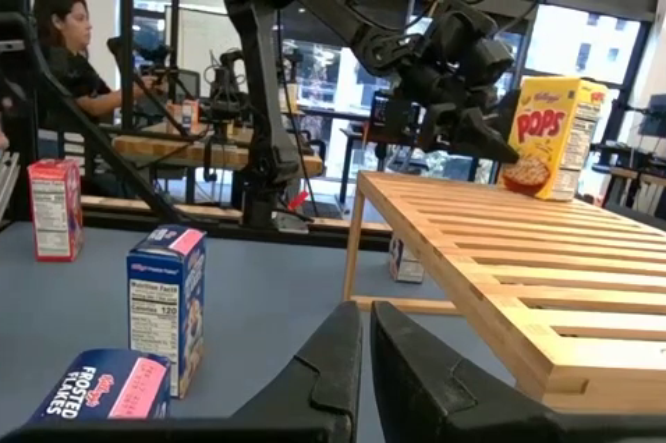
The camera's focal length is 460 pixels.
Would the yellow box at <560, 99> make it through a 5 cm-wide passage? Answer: no
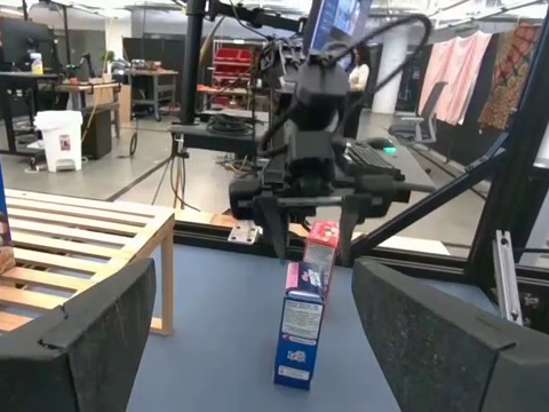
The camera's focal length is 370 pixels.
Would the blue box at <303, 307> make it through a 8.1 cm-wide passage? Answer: yes
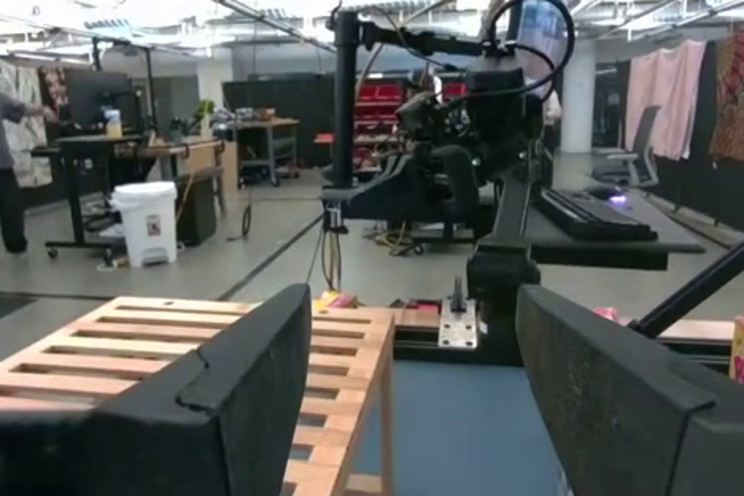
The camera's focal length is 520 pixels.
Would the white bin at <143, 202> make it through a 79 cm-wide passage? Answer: yes
